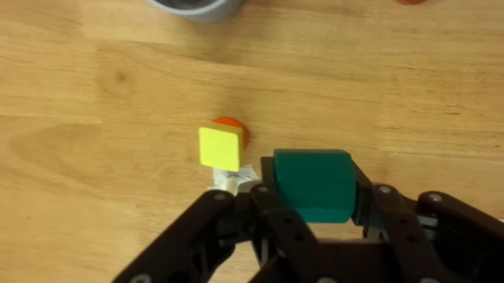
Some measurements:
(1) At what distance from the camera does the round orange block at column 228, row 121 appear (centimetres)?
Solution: 24 centimeters
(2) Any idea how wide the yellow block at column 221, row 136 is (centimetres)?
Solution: 3 centimeters
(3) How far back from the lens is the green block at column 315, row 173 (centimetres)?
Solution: 14 centimeters
